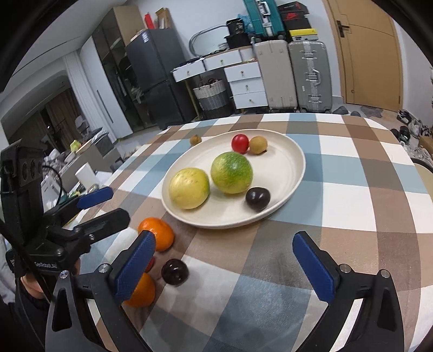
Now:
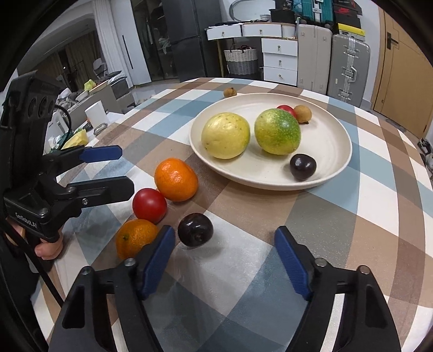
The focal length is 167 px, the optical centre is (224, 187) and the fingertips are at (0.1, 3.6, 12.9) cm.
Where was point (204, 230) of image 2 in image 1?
[180, 270]
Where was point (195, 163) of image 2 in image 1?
[169, 217]
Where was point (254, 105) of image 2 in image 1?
[214, 149]
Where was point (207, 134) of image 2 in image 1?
[171, 193]
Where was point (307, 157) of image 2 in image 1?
[259, 189]
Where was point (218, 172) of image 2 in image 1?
[186, 222]
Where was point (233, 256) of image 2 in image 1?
[209, 288]
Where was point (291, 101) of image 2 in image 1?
[248, 135]
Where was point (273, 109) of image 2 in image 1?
[223, 154]
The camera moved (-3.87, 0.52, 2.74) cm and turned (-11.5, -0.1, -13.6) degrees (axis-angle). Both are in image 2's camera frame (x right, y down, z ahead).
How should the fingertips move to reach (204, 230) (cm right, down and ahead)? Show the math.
Same point in image 1: (180, 270)
Lens distortion: too large to triangulate
Depth by eye: about 11.5 cm
Right of the camera = (x - centre x) * depth / focal length = (204 - 224) * 11.5 / 167 = -1.4 cm
Down from the camera = (y - centre y) * depth / focal length = (230 - 187) * 11.5 / 167 = 3.0 cm
Offset = (right, down, depth) - fingertips = (-1.4, 3.0, 11.5) - (0.1, 3.6, 12.9) = (-1.5, -0.6, -1.4) cm
Between the fingers? yes
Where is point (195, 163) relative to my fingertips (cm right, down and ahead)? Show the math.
Same point in image 1: (169, 217)
Lens distortion: small
Without the rotation = (169, 217) rotated by (11.5, 0.1, 13.6) degrees = (168, 170)
Shift in x = 168 - 195 = -27 px
Pixels from centre = 168 - 224 = -56 px
Depth = (focal length * move right - pixels from centre * move ahead) / shift = (167 * (-3.87) - (-56) * 2.74) / (-27) = (-646.29 - (-153.44)) / (-27) = -492.85 / (-27) = 18.3 cm
Right of the camera = (x - centre x) * depth / focal length = (195 - 224) * 18.3 / 167 = -3.2 cm
Down from the camera = (y - centre y) * depth / focal length = (163 - 187) * 18.3 / 167 = -2.6 cm
Offset = (right, down, depth) - fingertips = (-3.2, -2.6, 18.3) - (0.1, 3.6, 12.9) = (-3.3, -6.2, 5.4) cm
Between the fingers? no
